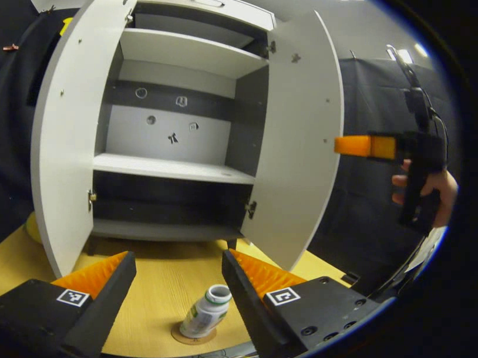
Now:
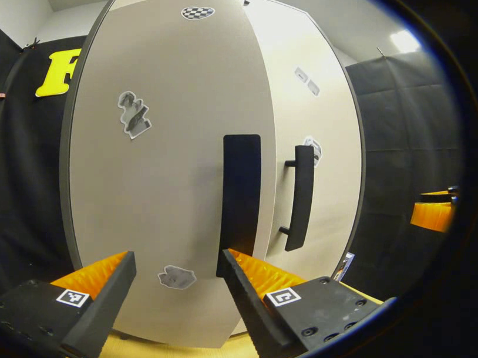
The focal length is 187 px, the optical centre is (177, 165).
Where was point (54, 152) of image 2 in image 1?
hidden
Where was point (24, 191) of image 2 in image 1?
[22, 126]
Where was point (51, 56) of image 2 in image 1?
[64, 20]
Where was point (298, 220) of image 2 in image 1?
moved
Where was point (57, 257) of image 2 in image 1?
hidden
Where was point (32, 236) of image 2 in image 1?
[21, 167]
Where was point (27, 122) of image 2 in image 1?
[35, 70]
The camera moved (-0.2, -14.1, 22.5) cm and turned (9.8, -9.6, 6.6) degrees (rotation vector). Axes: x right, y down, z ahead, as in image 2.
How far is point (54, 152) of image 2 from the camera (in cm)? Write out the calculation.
Match in image 1: hidden, so can't triangulate
Depth by eye ≈ 67.0 cm
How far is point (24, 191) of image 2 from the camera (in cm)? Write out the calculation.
Match in image 1: (22, 126)
Lens distortion: too large to triangulate
Depth by eye ≈ 62.4 cm
